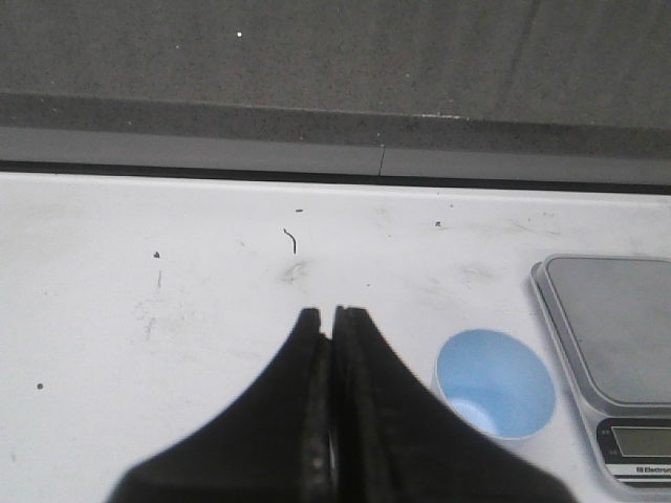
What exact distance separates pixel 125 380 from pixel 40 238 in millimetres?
181

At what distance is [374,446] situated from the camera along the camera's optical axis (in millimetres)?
69

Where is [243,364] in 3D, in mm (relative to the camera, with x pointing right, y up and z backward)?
(-73, -107, -404)

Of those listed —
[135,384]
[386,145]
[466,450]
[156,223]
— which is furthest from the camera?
[386,145]

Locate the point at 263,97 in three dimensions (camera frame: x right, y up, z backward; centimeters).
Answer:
(-7.2, 12.8, -50.8)

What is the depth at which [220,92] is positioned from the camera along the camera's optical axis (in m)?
0.508

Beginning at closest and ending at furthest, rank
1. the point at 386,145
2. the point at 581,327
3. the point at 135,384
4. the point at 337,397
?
the point at 337,397, the point at 135,384, the point at 581,327, the point at 386,145

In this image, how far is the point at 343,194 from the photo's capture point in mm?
561

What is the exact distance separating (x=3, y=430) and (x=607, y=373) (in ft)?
1.413

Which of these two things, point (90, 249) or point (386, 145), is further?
point (386, 145)

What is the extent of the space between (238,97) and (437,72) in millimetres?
225

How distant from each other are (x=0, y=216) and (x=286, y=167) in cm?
28.0

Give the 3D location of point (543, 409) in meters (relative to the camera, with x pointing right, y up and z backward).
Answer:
(0.133, -0.116, -0.331)

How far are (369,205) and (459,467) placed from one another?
0.492m

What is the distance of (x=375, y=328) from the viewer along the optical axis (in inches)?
4.32

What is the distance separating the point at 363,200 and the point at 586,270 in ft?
0.742

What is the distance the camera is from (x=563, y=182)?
597 mm

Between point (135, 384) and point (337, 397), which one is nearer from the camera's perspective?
point (337, 397)

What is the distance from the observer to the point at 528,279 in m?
0.494

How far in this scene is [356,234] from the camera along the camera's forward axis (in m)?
0.518

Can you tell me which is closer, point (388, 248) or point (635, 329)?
point (635, 329)

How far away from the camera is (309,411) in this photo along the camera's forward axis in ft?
0.250

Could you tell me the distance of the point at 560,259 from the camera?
0.462 meters
